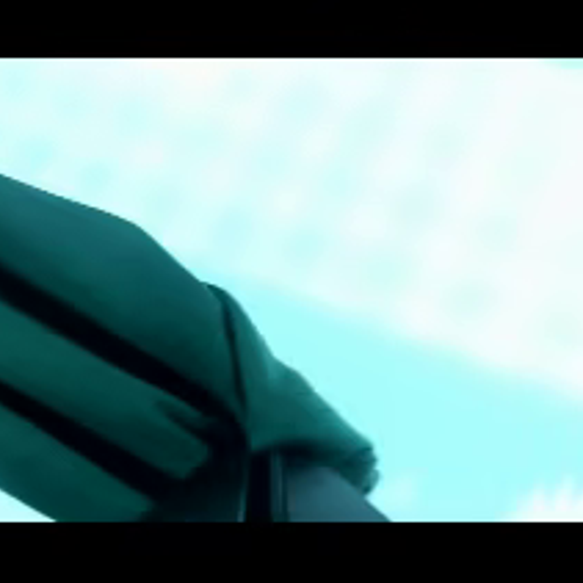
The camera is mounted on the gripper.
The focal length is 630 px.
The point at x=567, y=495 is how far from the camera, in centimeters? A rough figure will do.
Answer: 51
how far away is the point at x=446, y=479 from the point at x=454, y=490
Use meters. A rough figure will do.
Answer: 0.01
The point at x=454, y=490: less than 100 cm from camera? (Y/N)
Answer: Y
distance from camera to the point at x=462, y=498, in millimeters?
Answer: 515
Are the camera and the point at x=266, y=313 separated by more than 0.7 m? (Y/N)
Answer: N
